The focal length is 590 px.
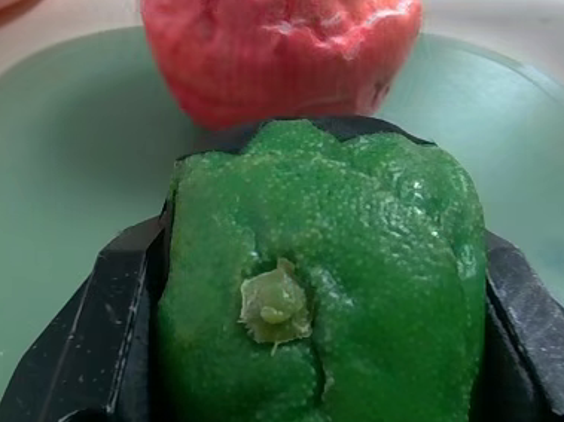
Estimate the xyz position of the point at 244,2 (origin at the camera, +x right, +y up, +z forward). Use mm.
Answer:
(-9, 48, 133)

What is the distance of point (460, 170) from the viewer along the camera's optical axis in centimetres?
7.4

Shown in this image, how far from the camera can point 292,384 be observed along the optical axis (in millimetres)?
60

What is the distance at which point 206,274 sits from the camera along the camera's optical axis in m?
0.065

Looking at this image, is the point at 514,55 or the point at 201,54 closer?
the point at 201,54

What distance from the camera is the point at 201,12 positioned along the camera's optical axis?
0.137 meters

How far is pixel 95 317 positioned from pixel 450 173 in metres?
0.046

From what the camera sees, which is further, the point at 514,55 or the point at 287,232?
the point at 514,55

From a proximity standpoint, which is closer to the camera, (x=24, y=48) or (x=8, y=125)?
(x=8, y=125)

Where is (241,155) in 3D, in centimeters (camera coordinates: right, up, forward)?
(-0.5, 0.7, 7.3)

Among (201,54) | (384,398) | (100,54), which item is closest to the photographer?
(384,398)

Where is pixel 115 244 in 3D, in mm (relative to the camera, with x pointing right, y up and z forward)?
(-23, -5, 81)

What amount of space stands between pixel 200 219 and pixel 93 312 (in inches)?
0.66

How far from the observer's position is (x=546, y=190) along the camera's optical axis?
170 mm

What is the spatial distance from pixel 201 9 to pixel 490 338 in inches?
3.97

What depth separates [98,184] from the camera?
159mm

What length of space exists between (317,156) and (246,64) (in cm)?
7.5

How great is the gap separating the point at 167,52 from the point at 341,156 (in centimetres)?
8.8

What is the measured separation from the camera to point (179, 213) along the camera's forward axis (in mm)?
72

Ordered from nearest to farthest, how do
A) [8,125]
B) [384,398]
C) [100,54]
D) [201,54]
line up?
[384,398], [201,54], [8,125], [100,54]

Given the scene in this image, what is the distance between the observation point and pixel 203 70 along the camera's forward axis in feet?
0.467

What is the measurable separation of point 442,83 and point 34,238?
147mm

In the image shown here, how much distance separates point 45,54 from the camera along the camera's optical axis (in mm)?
217
